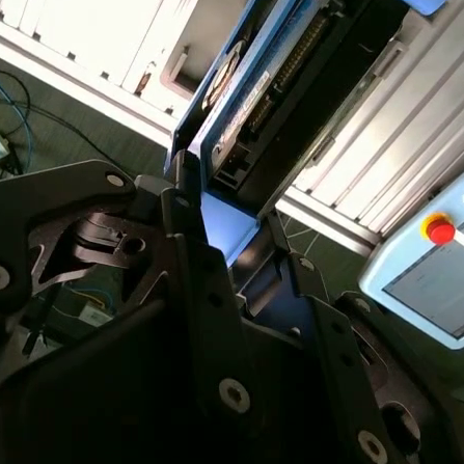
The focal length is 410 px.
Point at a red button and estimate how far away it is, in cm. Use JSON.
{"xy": [440, 230], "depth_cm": 47.4}
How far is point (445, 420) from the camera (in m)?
0.09
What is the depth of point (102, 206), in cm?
10.2
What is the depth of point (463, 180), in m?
0.46
